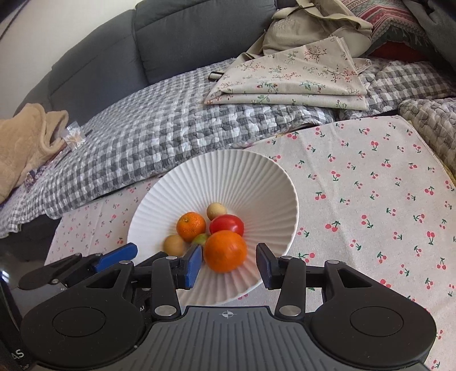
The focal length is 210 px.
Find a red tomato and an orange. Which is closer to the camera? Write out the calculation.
Red tomato: pixel (227, 222), depth: about 22.9 cm
Orange: pixel (225, 249), depth: about 19.5 cm
Compare the depths: 19.5 < 22.9
Closer: orange
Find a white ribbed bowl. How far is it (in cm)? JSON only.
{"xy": [255, 189], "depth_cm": 26.0}
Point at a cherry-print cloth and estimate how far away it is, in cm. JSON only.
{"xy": [377, 197], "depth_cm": 21.7}
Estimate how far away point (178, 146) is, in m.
0.366
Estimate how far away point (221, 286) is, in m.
0.189
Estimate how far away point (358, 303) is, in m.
0.054
